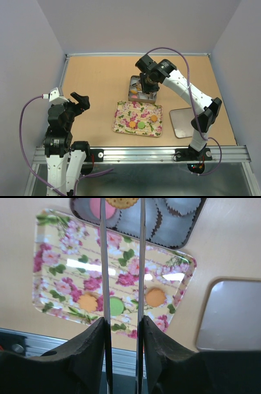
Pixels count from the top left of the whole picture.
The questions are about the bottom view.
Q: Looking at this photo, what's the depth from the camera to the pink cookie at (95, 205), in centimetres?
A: 27.0 cm
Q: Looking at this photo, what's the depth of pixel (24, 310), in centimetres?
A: 39.4 cm
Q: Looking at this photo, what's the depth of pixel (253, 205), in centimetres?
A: 27.3 cm
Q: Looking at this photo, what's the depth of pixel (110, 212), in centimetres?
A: 27.6 cm
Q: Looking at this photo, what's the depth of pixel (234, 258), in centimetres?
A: 31.2 cm
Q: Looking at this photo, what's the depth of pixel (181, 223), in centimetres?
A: 27.2 cm
